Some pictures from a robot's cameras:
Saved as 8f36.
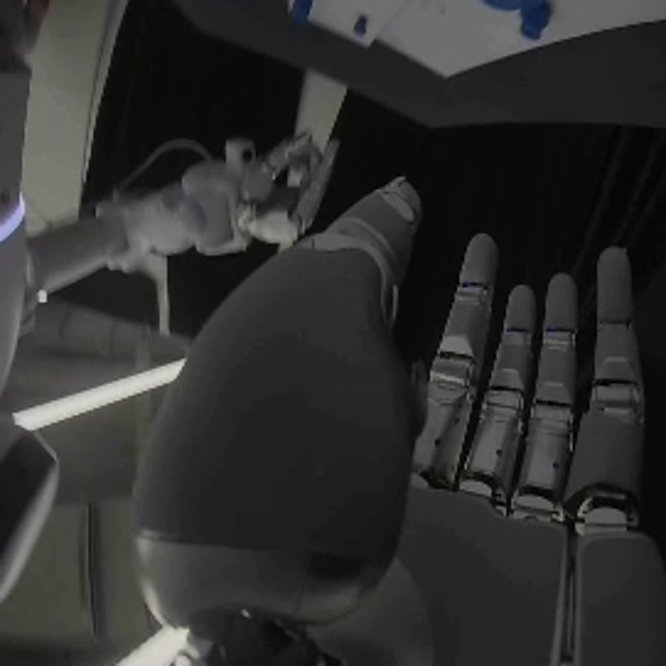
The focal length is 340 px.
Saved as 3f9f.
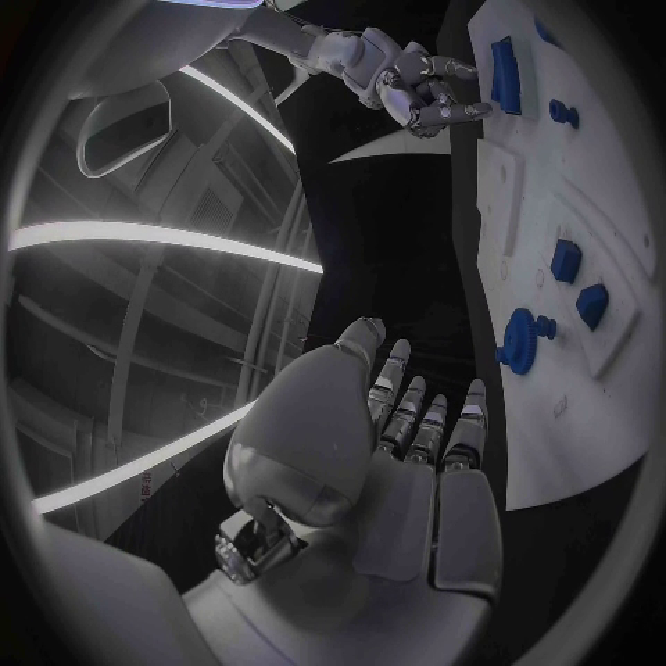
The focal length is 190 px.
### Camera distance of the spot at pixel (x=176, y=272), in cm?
159.5 centimetres

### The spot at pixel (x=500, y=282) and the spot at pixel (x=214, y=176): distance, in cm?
294.1 centimetres

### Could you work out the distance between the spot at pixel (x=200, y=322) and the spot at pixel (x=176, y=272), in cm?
53.7 centimetres

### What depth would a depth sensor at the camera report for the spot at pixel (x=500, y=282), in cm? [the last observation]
20.5 centimetres

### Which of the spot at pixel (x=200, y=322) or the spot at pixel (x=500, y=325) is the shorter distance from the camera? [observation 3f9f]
the spot at pixel (x=500, y=325)

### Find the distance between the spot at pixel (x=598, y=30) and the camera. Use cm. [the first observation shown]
13.2 centimetres

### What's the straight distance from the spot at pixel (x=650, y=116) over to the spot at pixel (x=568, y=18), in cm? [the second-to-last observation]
12.4 centimetres

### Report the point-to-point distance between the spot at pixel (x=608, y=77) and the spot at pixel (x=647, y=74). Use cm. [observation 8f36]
3.8 centimetres

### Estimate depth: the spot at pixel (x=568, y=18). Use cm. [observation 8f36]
14.0 centimetres

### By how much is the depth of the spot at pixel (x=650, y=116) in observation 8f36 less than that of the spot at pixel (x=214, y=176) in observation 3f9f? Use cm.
167.1 centimetres

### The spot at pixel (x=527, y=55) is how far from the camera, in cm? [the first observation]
21.2 centimetres

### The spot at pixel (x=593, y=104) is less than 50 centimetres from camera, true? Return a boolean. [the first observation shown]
true

